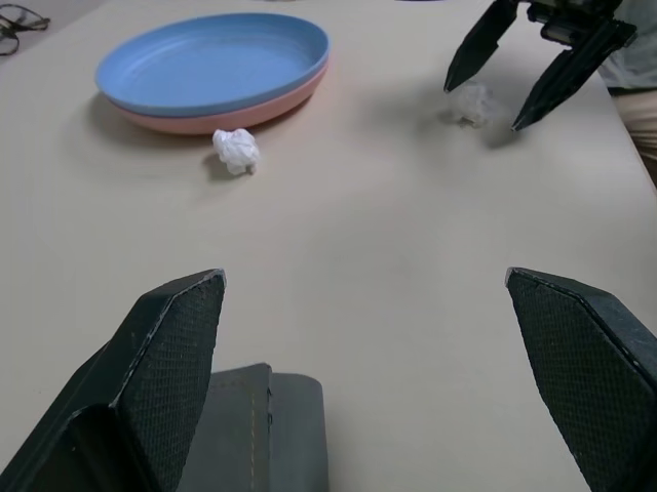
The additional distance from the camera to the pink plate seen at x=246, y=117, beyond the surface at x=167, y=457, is 9 in.
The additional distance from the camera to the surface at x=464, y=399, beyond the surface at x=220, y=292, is 2 in.
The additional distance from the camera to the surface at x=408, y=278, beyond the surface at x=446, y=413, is 2 in.
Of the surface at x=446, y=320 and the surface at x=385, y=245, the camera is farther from the surface at x=385, y=245.
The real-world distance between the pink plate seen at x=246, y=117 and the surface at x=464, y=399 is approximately 9 in.
